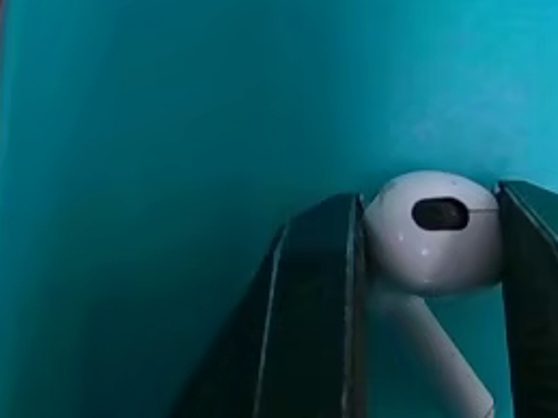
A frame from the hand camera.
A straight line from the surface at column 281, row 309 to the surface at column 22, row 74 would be 5.1 centimetres long.
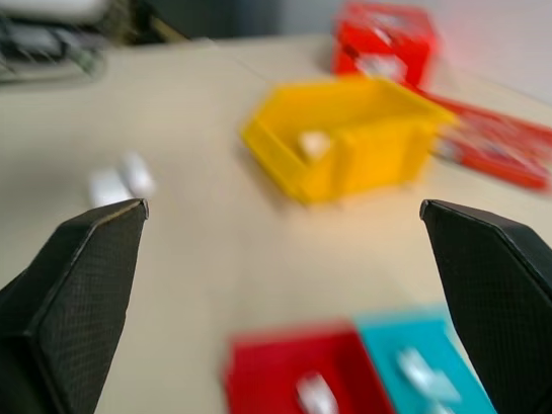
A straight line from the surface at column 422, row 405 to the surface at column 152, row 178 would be 31.6 centimetres long.
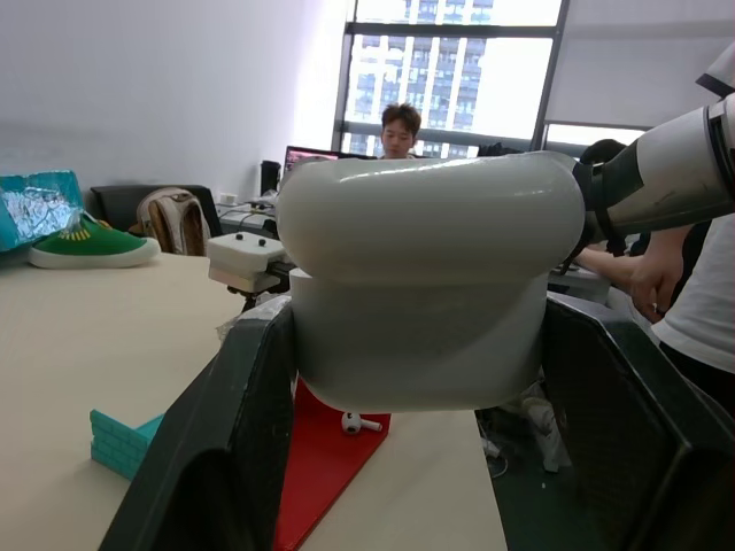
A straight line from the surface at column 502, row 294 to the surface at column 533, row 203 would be 1.9 centimetres long.
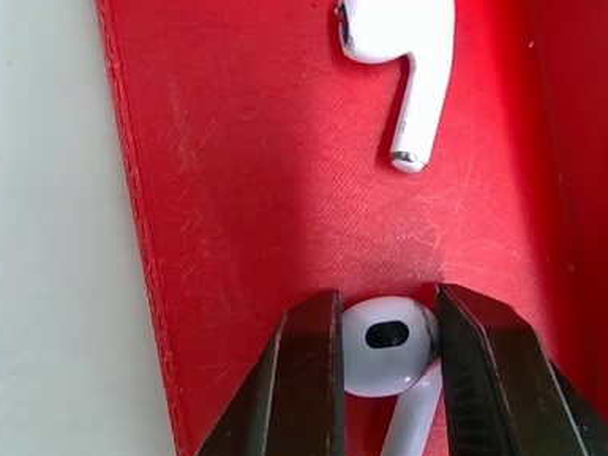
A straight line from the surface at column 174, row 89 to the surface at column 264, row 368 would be 5.9 centimetres long.
